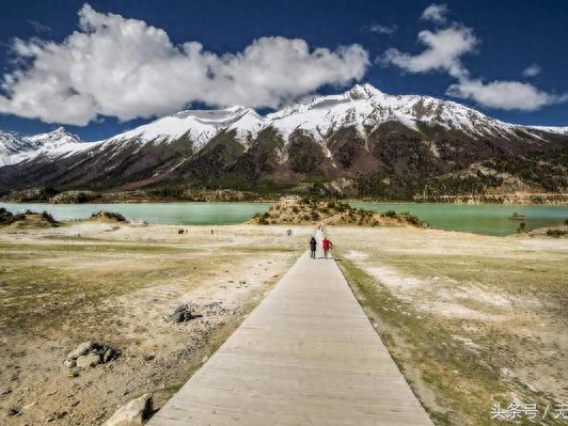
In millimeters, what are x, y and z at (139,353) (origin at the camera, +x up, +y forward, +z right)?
(-4012, 10423, -4107)

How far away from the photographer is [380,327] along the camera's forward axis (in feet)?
40.4

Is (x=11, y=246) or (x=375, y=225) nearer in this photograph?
(x=11, y=246)

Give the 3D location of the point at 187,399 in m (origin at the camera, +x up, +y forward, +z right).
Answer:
(-3.50, 6.86, -1.81)

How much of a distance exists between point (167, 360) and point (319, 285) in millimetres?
8970

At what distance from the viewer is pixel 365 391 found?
7229 millimetres

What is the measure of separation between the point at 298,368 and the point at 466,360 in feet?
16.1

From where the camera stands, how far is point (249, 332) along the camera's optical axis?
10552 millimetres

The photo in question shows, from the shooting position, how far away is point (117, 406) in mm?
7581

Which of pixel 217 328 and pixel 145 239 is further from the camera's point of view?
pixel 145 239

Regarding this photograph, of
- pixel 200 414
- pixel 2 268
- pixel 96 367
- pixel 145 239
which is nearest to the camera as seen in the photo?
pixel 200 414

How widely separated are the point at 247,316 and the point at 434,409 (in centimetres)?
711

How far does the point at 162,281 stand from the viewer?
1994 cm

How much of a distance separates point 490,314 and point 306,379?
10089mm

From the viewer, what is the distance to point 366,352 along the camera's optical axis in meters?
9.21

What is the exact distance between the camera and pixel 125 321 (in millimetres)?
13093

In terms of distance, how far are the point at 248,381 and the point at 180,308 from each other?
7.97 metres

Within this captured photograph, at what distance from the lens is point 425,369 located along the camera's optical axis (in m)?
9.05

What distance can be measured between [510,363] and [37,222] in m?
76.3

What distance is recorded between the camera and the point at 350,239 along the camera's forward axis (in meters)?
47.9

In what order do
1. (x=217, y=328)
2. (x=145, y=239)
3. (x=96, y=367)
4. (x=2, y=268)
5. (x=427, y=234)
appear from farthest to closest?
(x=427, y=234) > (x=145, y=239) > (x=2, y=268) > (x=217, y=328) > (x=96, y=367)

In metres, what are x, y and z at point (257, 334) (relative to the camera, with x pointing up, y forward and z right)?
(-3.47, 10.40, -0.74)
